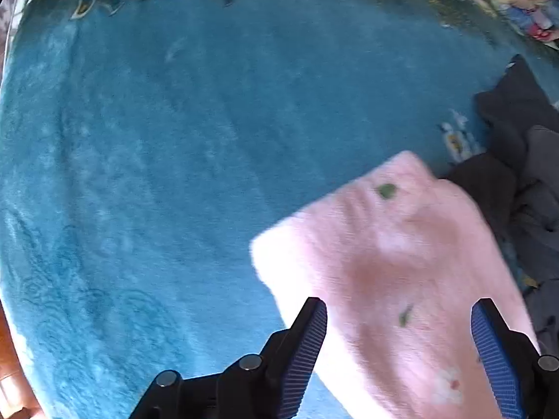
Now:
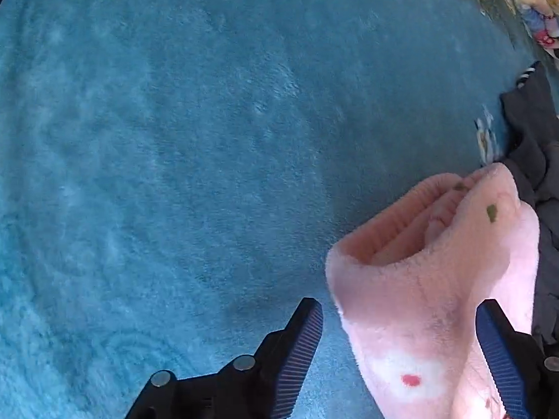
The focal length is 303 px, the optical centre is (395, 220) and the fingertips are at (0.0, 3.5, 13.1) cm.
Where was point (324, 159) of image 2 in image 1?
[264, 179]
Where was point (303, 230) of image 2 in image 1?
[248, 228]
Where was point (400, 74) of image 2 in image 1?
[336, 102]
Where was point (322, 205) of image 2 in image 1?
[263, 211]
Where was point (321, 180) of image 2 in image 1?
[262, 193]
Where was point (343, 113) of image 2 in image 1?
[278, 144]
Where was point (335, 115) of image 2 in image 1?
[271, 147]
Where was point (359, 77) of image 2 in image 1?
[291, 115]
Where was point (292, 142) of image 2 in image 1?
[236, 171]
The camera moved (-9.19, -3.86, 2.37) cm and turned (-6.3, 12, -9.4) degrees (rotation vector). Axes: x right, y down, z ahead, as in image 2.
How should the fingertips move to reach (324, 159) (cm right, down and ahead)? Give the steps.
Same point in image 1: (264, 179)
Lens distortion: too large to triangulate
Estimated depth ≈ 15.3 cm
Right of the camera ≈ -3.7 cm
Down from the camera ≈ -3.2 cm
Offset = (right, down, depth) − fingertips = (-3.7, -3.2, 15.3) − (0.0, 3.5, 13.1) = (-3.7, -6.7, 2.2) cm
Is that point where the fingertips would close? no
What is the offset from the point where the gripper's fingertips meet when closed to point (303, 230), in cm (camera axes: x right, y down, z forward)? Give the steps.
Same point in image 1: (248, 228)
Lens distortion: too large to triangulate
Estimated depth ≈ 14.1 cm
Right of the camera ≈ -4.5 cm
Down from the camera ≈ 0.4 cm
Offset = (right, down, depth) − fingertips = (-4.5, 0.4, 14.1) − (0.0, 3.5, 13.1) = (-4.5, -3.1, 1.0) cm
Is that point where the fingertips would close? no
